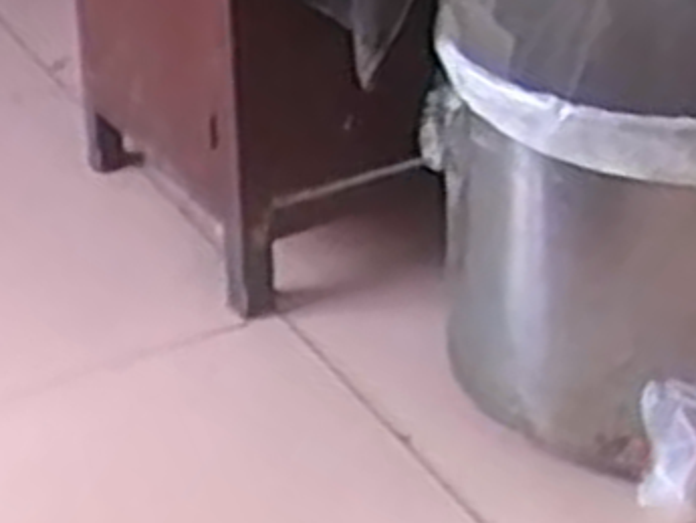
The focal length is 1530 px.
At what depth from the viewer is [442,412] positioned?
1.405m

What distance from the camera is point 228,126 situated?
146.5 cm

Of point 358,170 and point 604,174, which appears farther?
point 358,170

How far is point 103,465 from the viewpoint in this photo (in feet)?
4.734

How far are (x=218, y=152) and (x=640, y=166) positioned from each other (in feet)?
1.621

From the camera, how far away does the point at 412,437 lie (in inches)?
54.67

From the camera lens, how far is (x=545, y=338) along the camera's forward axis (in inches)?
51.64

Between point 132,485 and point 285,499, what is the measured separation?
0.154 metres

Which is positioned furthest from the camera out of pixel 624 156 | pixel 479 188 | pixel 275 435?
pixel 275 435

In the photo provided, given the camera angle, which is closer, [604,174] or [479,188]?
[604,174]

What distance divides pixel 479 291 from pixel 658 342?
0.605 feet

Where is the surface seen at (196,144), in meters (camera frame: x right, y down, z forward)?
(-0.152, -0.118, 1.534)

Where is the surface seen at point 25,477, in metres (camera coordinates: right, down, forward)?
(-0.304, 0.204, 1.438)

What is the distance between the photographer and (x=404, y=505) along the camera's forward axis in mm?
1344

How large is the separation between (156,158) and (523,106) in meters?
0.590

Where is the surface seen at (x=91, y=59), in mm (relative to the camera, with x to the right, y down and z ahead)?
(-292, -230, 1732)

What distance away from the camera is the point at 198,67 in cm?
144.3

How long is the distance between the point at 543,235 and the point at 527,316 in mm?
88

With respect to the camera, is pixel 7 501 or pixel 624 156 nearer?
pixel 624 156

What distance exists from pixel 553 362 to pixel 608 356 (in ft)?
0.184

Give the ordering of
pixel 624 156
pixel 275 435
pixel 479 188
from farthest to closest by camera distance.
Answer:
1. pixel 275 435
2. pixel 479 188
3. pixel 624 156

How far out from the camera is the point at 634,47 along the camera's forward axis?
144.9 cm

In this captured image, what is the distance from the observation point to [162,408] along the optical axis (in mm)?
1490
